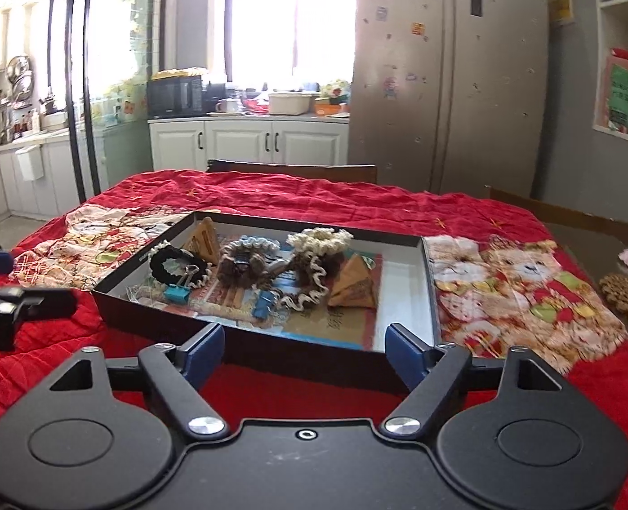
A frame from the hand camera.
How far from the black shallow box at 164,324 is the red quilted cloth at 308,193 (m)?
0.430 meters
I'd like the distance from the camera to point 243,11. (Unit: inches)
75.6 inches
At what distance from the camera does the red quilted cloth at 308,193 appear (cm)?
63.7 centimeters
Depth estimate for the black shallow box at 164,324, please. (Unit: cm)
26.4 centimeters
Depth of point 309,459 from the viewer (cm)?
4.9 centimeters
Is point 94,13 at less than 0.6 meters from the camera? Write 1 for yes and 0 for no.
0
